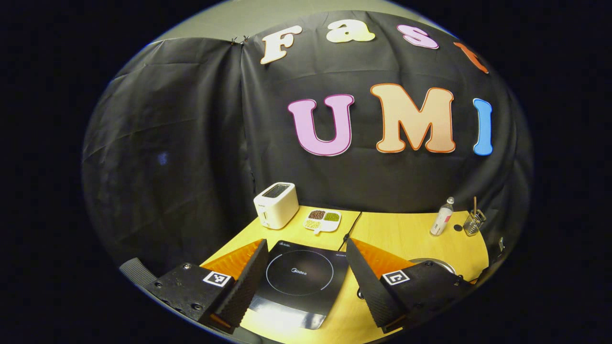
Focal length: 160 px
Could you estimate how far the black induction cooktop at (298, 277) is from the camera in centimetres? No need to be exact.
34 cm
Can you tell how far the white toaster at (277, 204) is from the camera in centimetres? No need to be exact.
59 cm
Could you estimate how far the spot at pixel (336, 143) is from the camera in centimetres? No need to be exact.
64 cm
Looking at this photo, what's the depth of the spot at pixel (408, 93) in centimetres? No need to be exact.
42 cm
Is the distance from the camera to the spot at pixel (364, 168) smaller than the distance from the camera to the spot at pixel (420, 247)?
no
